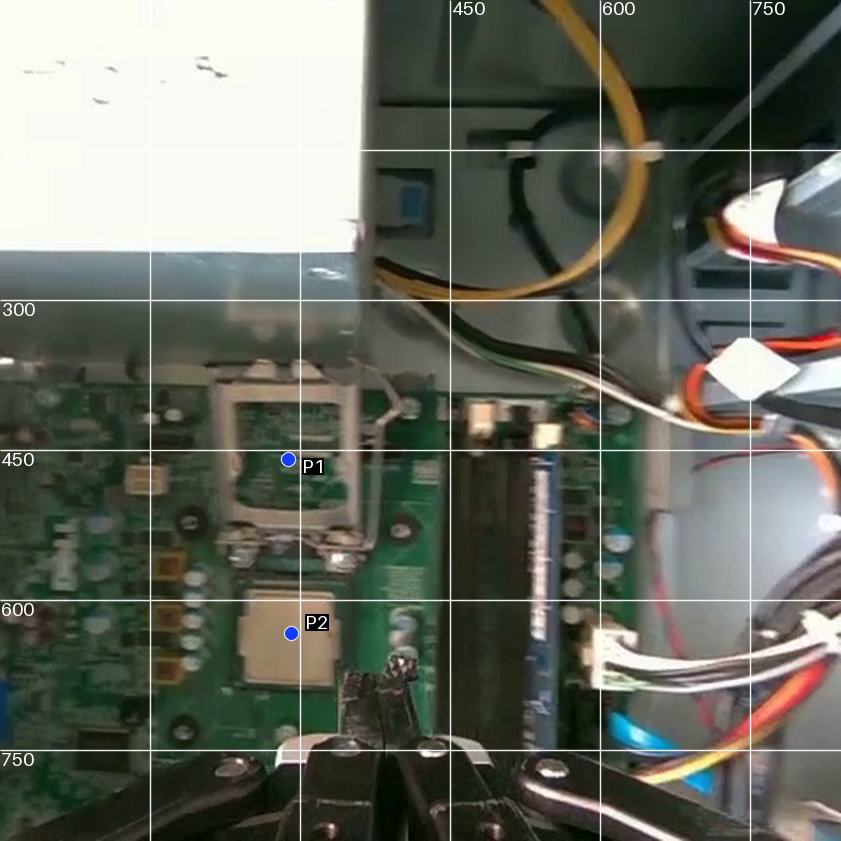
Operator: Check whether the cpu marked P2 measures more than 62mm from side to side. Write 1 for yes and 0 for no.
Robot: 0
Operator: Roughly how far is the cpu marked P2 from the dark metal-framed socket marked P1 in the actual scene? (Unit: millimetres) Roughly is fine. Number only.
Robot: 60
